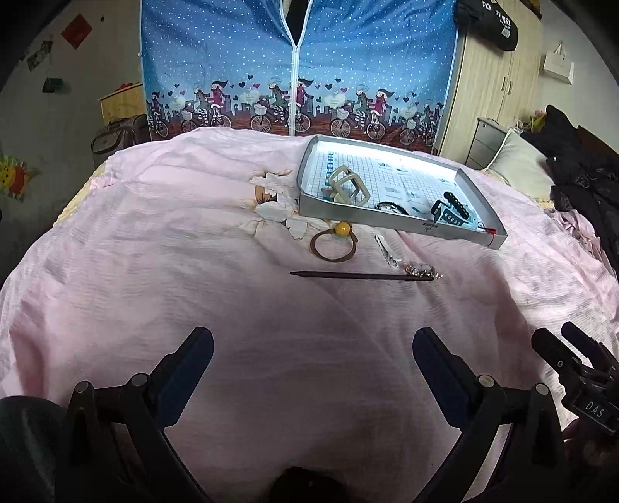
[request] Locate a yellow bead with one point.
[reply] <343, 230>
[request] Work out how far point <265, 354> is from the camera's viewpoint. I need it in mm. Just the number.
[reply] 156
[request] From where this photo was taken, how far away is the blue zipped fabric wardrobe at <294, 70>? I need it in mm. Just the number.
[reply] 755
